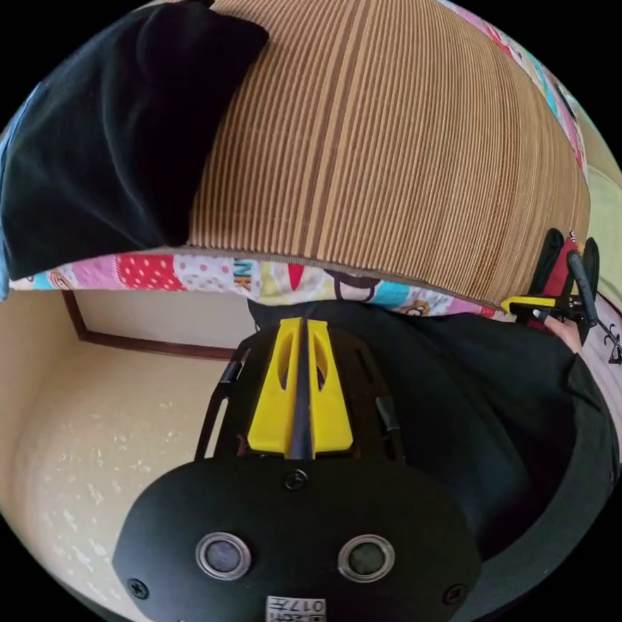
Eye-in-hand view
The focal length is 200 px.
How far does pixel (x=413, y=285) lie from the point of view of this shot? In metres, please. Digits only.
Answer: 0.334
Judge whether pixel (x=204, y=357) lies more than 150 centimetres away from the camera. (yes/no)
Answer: No.
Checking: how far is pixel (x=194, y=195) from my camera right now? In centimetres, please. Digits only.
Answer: 21.0
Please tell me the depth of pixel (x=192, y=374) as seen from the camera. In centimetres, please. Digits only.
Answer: 101.4
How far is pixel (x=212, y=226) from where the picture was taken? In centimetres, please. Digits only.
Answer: 23.7
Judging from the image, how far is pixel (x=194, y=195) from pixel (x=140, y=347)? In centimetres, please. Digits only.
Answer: 135.9
